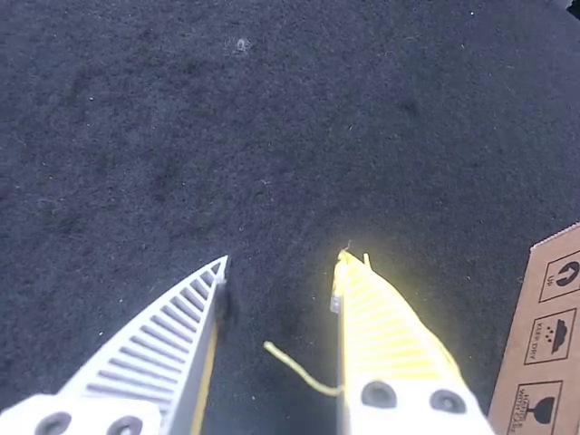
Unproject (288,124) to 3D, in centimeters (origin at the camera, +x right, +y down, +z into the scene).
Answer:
(0.5, -4.5, 21.0)

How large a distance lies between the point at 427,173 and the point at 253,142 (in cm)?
9.1

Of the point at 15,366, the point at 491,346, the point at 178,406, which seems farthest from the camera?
the point at 491,346

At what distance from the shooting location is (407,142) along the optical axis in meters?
0.221

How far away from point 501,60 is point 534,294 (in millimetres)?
162

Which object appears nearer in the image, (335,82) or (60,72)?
(60,72)

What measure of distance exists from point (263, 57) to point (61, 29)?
0.334 ft

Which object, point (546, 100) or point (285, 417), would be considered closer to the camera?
point (285, 417)

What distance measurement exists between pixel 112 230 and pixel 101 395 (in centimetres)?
10.0

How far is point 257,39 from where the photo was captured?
0.758 ft

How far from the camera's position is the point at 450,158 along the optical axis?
0.730 ft

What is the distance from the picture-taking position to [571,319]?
157 mm

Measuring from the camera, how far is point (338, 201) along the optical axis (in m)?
0.196

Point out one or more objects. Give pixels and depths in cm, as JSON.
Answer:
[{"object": "cardboard box", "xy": [546, 331], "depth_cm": 16.6}]

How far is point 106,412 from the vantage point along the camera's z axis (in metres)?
0.070

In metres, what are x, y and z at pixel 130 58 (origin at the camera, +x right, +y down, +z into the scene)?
(-0.074, -0.077, 0.207)

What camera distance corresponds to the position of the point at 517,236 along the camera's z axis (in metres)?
0.210

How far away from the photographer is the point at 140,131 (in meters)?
0.190
